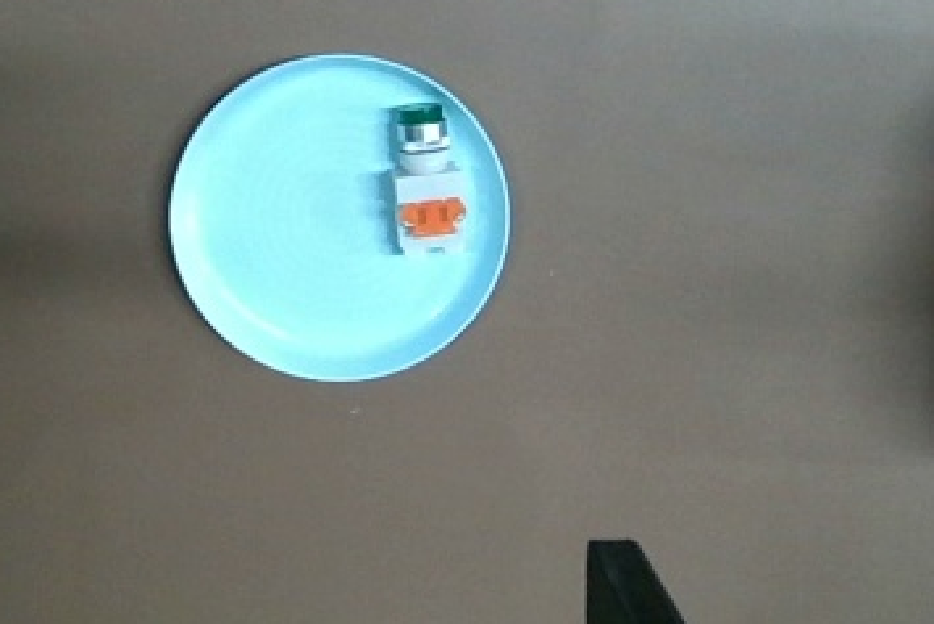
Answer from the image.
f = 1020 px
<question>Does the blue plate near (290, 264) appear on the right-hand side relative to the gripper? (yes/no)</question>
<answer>no</answer>
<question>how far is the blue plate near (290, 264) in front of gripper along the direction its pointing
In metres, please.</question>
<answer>About 0.407 m along the axis.</answer>
